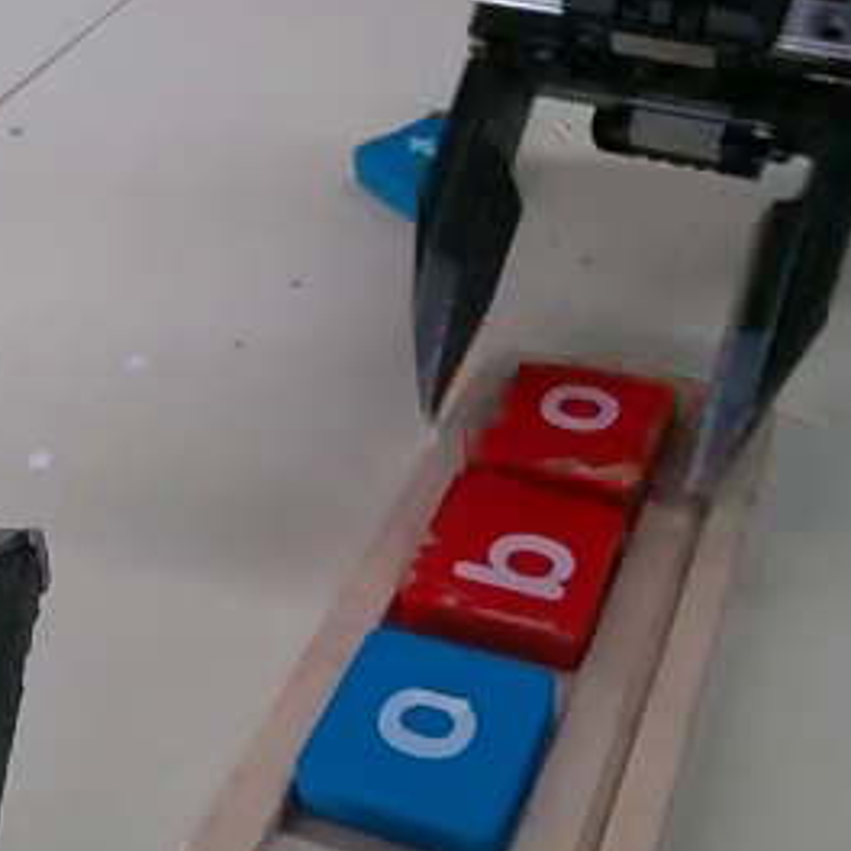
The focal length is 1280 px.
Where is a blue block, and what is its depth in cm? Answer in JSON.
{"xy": [423, 752], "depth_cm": 18.6}
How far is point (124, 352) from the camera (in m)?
0.285
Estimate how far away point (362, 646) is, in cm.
20.3
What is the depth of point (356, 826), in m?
0.184
